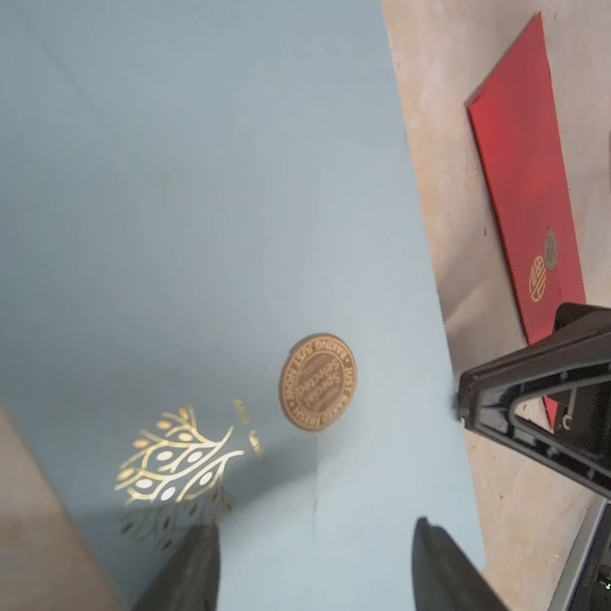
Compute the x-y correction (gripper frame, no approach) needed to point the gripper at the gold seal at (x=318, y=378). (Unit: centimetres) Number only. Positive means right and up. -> 0.3, 2.1
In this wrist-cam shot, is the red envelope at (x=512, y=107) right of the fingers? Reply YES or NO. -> YES.
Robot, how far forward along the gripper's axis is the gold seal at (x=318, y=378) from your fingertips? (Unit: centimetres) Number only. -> 2.9
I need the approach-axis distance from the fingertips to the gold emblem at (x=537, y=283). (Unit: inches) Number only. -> 6.2
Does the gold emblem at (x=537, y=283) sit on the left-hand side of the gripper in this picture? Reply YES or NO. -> NO.
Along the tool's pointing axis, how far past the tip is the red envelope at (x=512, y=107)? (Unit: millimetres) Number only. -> 159
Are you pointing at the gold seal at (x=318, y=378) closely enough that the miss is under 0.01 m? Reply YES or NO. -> NO.
